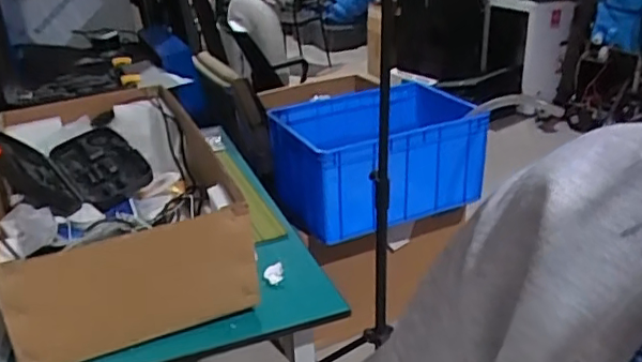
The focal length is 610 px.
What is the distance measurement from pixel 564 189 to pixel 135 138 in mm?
1129

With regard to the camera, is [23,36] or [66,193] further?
[23,36]

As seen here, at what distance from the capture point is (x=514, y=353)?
0.259 m

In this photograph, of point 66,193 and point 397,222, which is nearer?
point 66,193

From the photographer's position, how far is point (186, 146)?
1.388m

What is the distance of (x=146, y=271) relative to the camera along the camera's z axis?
92.4 cm

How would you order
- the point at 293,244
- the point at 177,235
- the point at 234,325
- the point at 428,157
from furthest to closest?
the point at 428,157 → the point at 293,244 → the point at 234,325 → the point at 177,235

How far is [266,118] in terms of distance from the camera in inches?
70.52

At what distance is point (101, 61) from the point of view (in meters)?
1.742

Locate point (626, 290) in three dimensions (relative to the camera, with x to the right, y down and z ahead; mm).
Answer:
(114, 41, 229)

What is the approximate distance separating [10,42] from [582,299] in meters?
1.887

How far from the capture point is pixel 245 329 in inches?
40.47

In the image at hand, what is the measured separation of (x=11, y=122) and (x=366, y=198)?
0.937m

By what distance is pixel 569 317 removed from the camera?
24.7cm

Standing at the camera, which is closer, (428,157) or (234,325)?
(234,325)

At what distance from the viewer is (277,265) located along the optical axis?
3.854 feet

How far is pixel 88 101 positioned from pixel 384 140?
662 mm

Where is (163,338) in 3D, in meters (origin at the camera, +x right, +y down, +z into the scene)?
(-0.257, 0.257, 0.998)

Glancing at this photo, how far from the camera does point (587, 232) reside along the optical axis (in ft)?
0.791

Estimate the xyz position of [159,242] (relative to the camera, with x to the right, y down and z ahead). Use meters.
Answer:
(-0.237, 0.091, 0.902)

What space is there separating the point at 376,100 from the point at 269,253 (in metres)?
0.883

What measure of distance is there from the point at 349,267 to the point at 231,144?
0.517 metres

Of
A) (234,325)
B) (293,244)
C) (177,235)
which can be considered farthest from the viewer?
(293,244)
